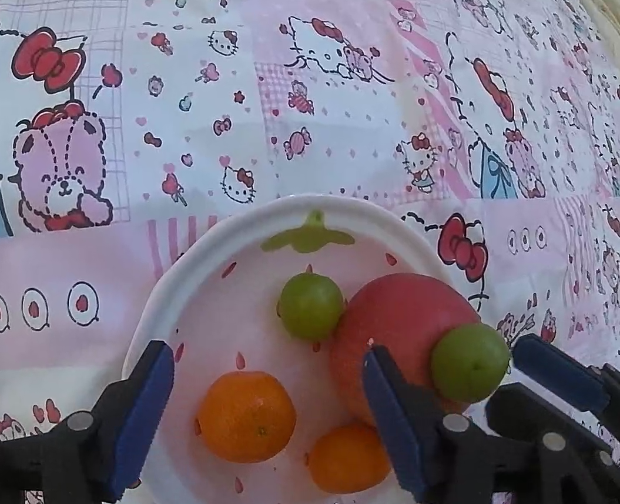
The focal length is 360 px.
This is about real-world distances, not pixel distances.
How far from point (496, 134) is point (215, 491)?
0.996 ft

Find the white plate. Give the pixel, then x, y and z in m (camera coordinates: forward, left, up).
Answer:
(171, 304), at (0.140, 0.057, -0.022)

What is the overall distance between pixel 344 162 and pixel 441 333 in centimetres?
10.2

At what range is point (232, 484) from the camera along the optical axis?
15.7 centimetres

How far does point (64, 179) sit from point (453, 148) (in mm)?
222

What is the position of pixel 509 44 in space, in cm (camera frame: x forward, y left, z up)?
(29.1, -21.5, 21.3)

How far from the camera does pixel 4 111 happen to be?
11.3 cm

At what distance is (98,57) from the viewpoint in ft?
0.450

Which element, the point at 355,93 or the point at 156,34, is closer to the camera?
the point at 156,34

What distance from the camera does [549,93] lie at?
31.2 centimetres

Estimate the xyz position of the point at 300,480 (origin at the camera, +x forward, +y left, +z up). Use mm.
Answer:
(175, 2, -128)

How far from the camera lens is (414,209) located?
207mm

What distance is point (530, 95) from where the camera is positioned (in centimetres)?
28.9

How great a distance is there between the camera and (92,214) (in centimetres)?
12.9

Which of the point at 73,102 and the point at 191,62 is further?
the point at 191,62

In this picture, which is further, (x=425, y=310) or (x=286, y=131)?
(x=286, y=131)

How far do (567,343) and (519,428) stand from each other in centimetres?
25.0

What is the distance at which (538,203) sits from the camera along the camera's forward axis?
0.262 meters
